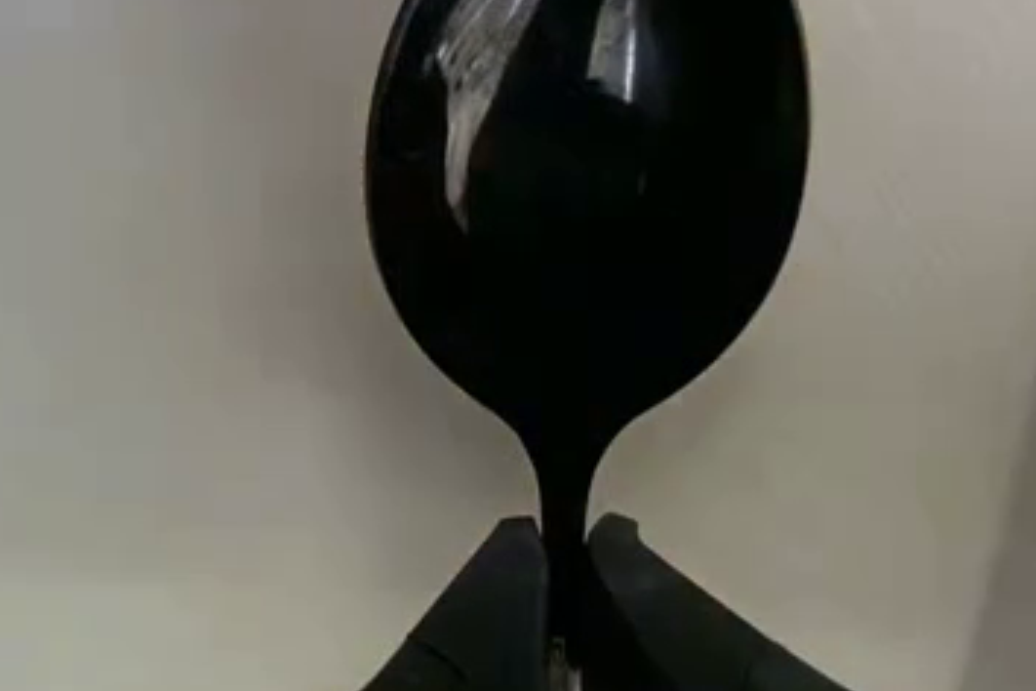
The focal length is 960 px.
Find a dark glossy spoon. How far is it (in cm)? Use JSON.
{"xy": [589, 106], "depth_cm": 8.8}
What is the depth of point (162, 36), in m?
0.10
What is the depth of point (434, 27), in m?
0.09
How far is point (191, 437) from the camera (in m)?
0.12
